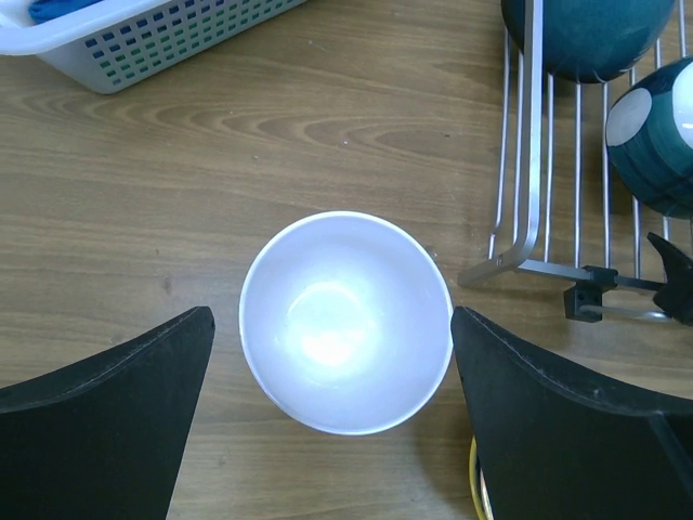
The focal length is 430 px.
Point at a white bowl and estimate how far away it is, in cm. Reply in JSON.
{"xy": [344, 358], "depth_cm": 27.7}
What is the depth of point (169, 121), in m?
0.322
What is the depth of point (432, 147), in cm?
34.5
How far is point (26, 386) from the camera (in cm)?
8.2
